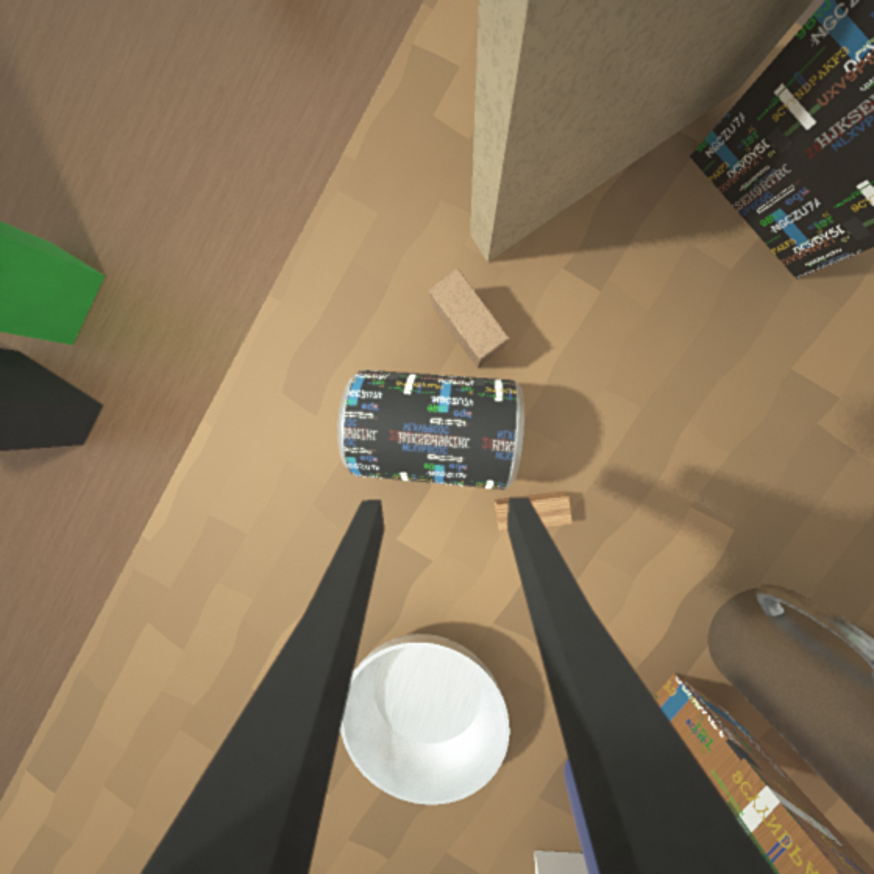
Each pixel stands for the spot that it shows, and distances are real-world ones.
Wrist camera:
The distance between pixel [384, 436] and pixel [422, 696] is 23.1 cm.
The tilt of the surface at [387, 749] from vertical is 39 degrees.
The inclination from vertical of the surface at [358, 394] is 59 degrees.
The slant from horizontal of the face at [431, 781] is 68 degrees.
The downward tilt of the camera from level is 84 degrees.
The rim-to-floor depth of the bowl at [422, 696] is 2.8 cm.
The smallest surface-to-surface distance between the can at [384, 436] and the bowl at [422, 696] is 11.9 cm.
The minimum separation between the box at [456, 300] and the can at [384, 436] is 1.1 cm.
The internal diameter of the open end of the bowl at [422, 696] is 12.1 cm.
